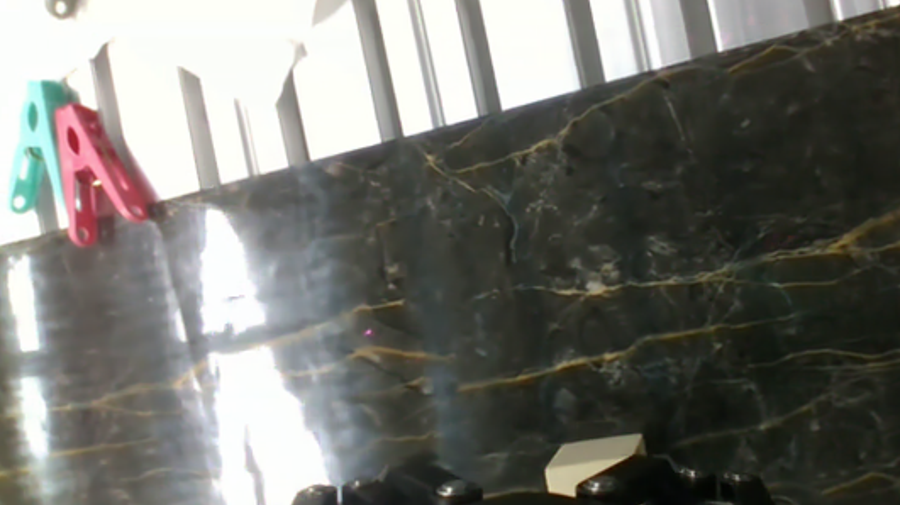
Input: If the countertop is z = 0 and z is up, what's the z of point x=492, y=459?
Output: 0 millimetres.
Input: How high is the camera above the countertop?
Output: 274 millimetres.
